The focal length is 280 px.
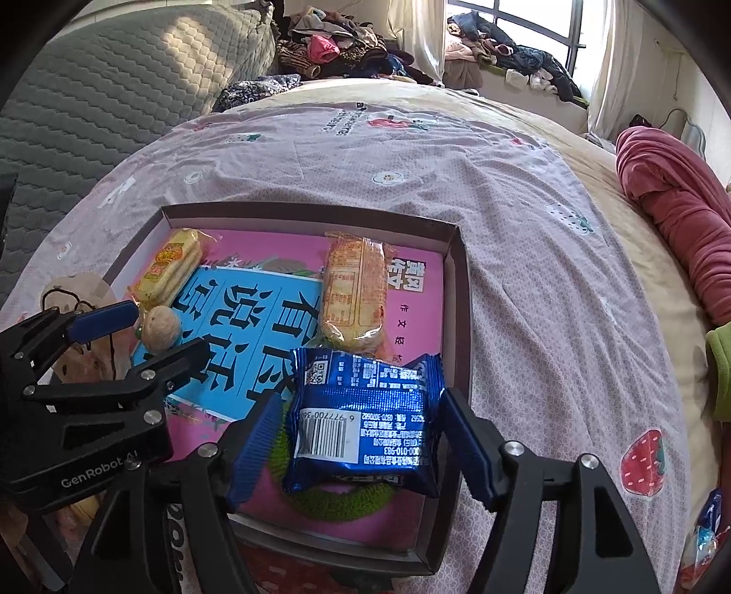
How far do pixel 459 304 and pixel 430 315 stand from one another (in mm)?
23

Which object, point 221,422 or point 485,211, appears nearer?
point 221,422

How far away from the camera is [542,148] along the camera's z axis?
435mm

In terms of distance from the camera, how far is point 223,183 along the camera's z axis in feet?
0.928

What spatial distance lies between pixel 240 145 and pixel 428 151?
0.982ft

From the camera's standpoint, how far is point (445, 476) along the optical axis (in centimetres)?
11.6

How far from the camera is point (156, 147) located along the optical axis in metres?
0.420

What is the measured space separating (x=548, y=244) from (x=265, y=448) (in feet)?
0.962

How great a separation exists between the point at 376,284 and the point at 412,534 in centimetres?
14.3

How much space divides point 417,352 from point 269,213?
0.172 m

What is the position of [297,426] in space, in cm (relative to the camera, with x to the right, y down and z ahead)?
(-2.9, 4.7, 11.5)

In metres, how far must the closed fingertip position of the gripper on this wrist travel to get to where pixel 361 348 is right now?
0.030

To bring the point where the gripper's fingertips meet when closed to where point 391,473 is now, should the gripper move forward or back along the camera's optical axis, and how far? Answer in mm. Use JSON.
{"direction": "back", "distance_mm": 29}

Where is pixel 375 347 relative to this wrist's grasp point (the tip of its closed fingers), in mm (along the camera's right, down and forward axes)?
(6, -21, 25)

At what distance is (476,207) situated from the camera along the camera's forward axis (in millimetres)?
258

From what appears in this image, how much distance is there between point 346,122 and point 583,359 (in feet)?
1.677

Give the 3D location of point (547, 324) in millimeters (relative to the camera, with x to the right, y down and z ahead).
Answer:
(143, 4, 183)

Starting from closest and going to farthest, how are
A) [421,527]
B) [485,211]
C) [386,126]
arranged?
[421,527] < [485,211] < [386,126]

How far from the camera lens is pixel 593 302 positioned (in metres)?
0.195

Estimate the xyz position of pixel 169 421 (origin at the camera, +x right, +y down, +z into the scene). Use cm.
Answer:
(-12.4, 6.6, 14.0)

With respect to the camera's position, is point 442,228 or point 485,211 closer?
point 442,228

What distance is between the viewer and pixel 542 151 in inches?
16.64

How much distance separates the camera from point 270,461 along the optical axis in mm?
116

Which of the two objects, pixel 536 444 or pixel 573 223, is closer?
pixel 536 444

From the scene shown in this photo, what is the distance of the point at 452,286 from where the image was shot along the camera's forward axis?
19.1 cm

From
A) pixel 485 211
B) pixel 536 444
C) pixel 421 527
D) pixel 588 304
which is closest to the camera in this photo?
pixel 421 527

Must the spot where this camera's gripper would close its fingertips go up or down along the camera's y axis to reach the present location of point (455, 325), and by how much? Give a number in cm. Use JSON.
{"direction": "up", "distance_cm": 3.3}
